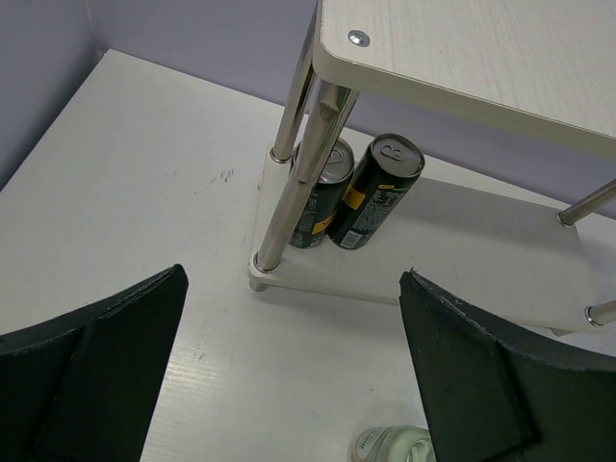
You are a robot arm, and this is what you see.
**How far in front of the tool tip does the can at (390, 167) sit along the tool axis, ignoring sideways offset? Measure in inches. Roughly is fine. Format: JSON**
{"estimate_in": 7}

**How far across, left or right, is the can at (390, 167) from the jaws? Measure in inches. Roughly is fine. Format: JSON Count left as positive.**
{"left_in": -3}

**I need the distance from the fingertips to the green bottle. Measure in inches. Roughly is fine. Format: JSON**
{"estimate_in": 11}

